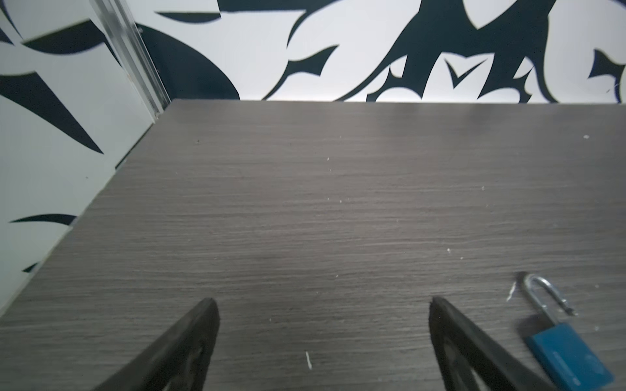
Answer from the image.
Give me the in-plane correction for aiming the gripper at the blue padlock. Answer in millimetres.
right 176 millimetres, down 85 millimetres
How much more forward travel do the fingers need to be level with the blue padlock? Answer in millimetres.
26 millimetres
